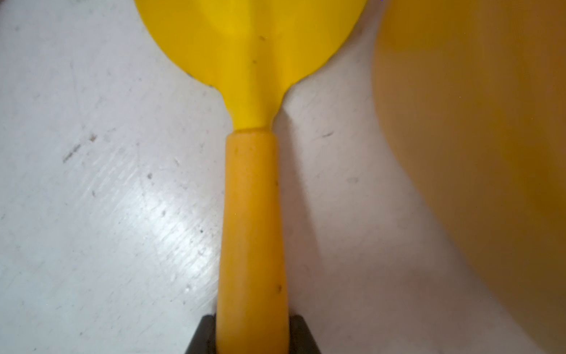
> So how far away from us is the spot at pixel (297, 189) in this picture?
9.1 centimeters.
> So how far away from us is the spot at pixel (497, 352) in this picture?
9.8 centimeters.
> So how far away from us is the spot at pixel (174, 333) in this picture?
9.6 centimeters.
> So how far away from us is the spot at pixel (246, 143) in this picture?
7.7 centimeters.
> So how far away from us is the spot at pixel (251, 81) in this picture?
8.3 centimeters.
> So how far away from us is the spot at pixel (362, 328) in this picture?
9.7 centimeters.
